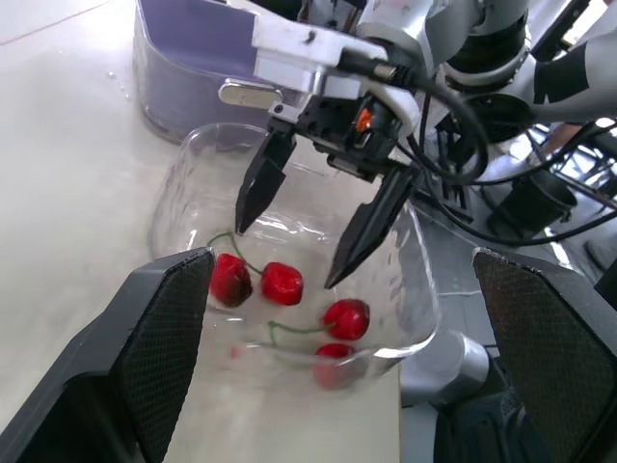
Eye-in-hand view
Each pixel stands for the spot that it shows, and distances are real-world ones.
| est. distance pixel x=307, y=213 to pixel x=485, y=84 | 17.9 cm. |
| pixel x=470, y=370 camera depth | 44.8 cm. |
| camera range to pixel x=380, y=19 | 21.2 cm. |
